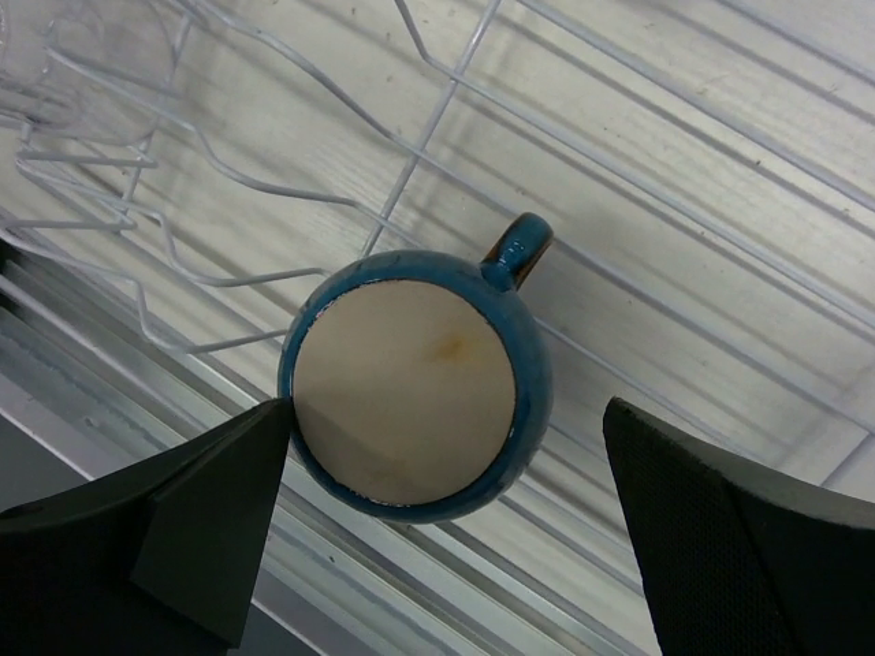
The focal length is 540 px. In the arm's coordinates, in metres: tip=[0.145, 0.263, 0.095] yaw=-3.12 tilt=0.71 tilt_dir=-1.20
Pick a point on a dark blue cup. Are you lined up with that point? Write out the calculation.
Dark blue cup: at (487, 286)
Going straight down, the gripper lands at: (443, 401)
Error right in the image ≈ 0.010 m
Error up in the image ≈ 0.030 m
Image right, in the arm's axes = (cos(yaw), sin(yaw)) = (cos(-3.12), sin(-3.12)) = (-1.000, -0.022)
Image up, in the arm's axes = (-sin(yaw), cos(yaw)) = (0.022, -1.000)
Move = error right × image right + error up × image up = 0.010 × (-1.000, -0.022) + 0.030 × (0.022, -1.000) = (-0.009, -0.030) m
Target = tip + move = (0.145, 0.263) + (-0.009, -0.030) = (0.136, 0.233) m
Distance to move = √((-0.009)² + (-0.030)²) = 0.031 m
Lined up (within 0.02 m)? 0.031 ≥ 0.02, so no
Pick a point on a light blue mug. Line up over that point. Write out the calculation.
Light blue mug: at (414, 362)
Going straight down, the gripper lands at: (443, 401)
Error right in the image ≈ -0.007 m
Error up in the image ≈ 0.011 m
Image right, in the arm's axes = (cos(yaw), sin(yaw)) = (cos(-3.12), sin(-3.12)) = (-1.000, -0.022)
Image up, in the arm's axes = (-sin(yaw), cos(yaw)) = (0.022, -1.000)
Move = error right × image right + error up × image up = -0.007 × (-1.000, -0.022) + 0.011 × (0.022, -1.000) = (0.007, -0.011) m
Target = tip + move = (0.145, 0.263) + (0.007, -0.011) = (0.152, 0.252) m
Distance to move = √(0.007² + (-0.011)²) = 0.013 m
Lined up already (within 0.02 m)? 0.013 < 0.02, so yes
